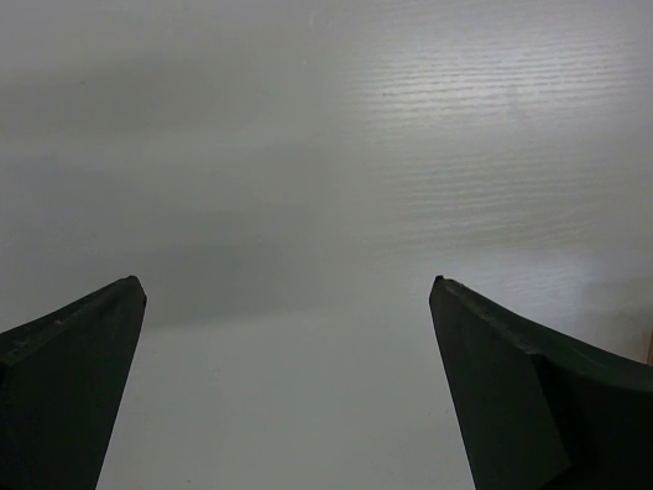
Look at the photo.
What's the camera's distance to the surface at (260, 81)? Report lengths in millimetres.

251

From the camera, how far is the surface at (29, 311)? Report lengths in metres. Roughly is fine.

0.28

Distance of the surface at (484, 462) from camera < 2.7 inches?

No

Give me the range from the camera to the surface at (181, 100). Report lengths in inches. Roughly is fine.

10

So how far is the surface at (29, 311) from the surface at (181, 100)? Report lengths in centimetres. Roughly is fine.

15

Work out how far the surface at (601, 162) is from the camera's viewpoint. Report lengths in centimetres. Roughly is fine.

28

